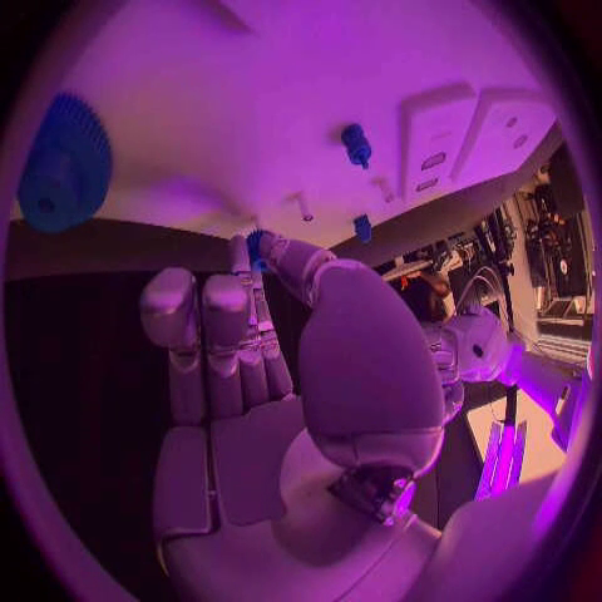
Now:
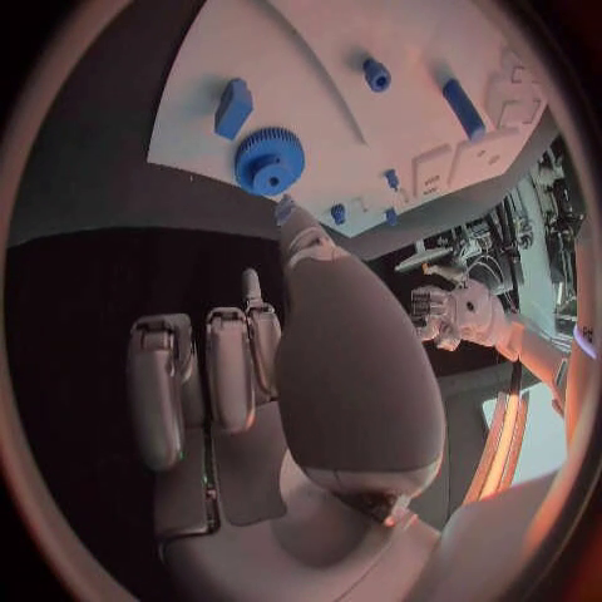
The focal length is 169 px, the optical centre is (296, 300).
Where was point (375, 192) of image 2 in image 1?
[327, 181]
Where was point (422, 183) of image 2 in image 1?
[416, 167]
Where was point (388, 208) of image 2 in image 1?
[358, 215]
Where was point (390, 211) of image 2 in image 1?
[362, 219]
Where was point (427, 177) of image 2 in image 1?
[425, 154]
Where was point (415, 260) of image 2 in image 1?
[394, 274]
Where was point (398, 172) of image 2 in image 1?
[369, 132]
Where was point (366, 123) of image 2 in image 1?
out of view
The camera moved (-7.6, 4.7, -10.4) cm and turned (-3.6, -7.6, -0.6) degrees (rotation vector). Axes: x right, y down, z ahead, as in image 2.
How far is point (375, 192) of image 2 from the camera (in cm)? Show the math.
Match in image 1: (327, 181)
Lens distortion: too large to triangulate
Depth by eye ≈ 21.4 cm
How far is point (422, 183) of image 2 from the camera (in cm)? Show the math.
Match in image 1: (416, 167)
Lens distortion: too large to triangulate
Depth by eye ≈ 18.5 cm
